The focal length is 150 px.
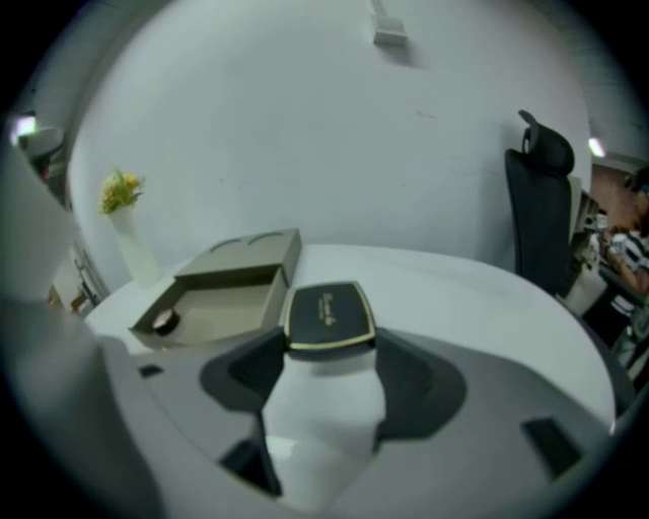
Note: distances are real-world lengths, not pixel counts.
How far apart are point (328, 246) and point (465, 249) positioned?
0.491 metres

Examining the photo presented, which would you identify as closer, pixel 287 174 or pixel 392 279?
pixel 392 279

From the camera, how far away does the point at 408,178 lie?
0.355 metres

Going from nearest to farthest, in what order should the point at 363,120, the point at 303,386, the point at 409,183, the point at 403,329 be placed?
the point at 303,386
the point at 403,329
the point at 363,120
the point at 409,183

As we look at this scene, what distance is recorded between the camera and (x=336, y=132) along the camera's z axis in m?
0.313

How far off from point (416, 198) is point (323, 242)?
0.957 feet

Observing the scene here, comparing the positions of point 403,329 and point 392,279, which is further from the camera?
point 392,279

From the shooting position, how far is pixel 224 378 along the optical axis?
3.7cm

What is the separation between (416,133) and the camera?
0.299m

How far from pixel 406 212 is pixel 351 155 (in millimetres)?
213

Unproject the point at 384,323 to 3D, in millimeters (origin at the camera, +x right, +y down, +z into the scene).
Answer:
(66, 81, 165)

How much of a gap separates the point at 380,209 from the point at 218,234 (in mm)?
514

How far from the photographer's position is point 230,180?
0.369 m

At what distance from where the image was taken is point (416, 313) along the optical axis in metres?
0.170

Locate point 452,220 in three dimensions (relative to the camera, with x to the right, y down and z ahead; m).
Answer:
(0.389, -0.108, 0.394)

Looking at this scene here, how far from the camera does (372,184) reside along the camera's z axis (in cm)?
36.8

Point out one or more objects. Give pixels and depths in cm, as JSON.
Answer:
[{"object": "black compact", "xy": [327, 316], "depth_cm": 10.0}]

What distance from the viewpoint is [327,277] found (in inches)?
10.44
